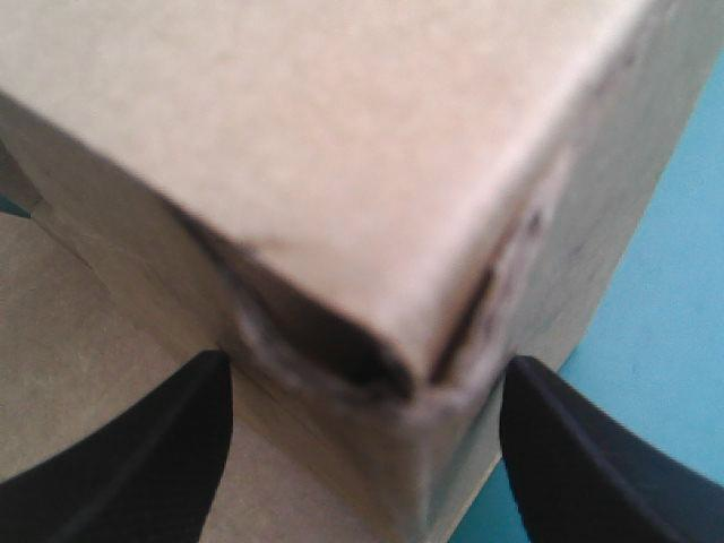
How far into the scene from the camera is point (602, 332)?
8.97 inches

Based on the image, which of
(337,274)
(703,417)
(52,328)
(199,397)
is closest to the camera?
(337,274)

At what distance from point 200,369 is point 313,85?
2.36 inches

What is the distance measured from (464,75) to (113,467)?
69 millimetres

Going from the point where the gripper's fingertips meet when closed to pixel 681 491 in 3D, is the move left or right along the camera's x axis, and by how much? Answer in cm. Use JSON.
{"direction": "right", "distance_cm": 3.9}

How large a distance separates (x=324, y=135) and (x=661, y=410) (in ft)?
0.649

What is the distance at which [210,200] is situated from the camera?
0.070m

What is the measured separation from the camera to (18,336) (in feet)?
0.879

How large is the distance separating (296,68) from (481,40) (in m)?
0.025

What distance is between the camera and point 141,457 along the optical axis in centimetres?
7.8

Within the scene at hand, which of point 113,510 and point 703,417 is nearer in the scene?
point 113,510

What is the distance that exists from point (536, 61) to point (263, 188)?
0.124ft

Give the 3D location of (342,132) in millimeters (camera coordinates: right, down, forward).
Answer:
(-2, -14, 71)

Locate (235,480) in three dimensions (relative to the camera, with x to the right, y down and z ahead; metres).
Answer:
(-0.049, 0.092, 0.221)

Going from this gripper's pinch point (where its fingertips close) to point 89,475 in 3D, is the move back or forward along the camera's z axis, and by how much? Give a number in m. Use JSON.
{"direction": "back", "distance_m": 0.050}

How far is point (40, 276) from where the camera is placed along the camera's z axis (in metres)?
0.279

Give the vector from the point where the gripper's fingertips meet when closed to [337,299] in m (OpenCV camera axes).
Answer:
(-0.004, -0.026, -0.060)

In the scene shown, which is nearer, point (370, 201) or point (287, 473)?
point (370, 201)

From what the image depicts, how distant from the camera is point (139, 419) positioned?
0.089 metres

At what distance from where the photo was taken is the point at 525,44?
7.2 centimetres

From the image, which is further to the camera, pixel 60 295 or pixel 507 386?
pixel 60 295

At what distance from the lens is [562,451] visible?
0.297 ft

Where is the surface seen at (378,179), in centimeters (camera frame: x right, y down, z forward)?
(0.2, -0.8, 6.7)

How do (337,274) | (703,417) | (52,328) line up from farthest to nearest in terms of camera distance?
(52,328) > (703,417) > (337,274)

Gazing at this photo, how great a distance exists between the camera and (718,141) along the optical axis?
0.258 meters

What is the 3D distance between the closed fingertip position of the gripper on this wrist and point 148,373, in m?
0.153
